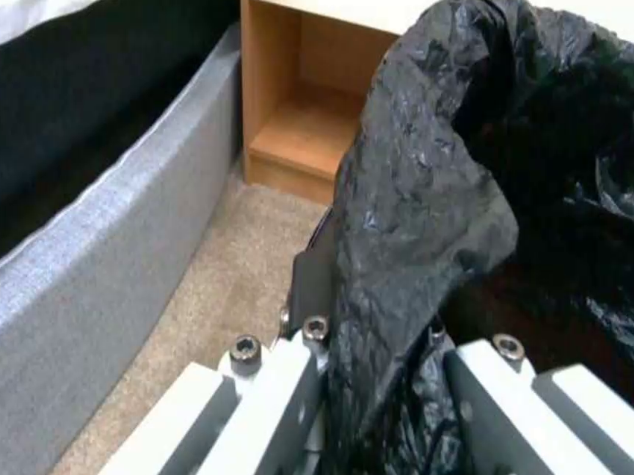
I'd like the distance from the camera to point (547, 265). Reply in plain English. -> From where the picture was taken, point (547, 265) is about 20.4 cm away.
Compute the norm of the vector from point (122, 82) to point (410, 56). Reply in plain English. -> In the real scene, point (122, 82) and point (410, 56) are separated by 42.5 cm, point to point.
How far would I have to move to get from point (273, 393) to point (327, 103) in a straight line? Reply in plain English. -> The vector from point (273, 393) to point (327, 103) has a length of 81.6 cm.
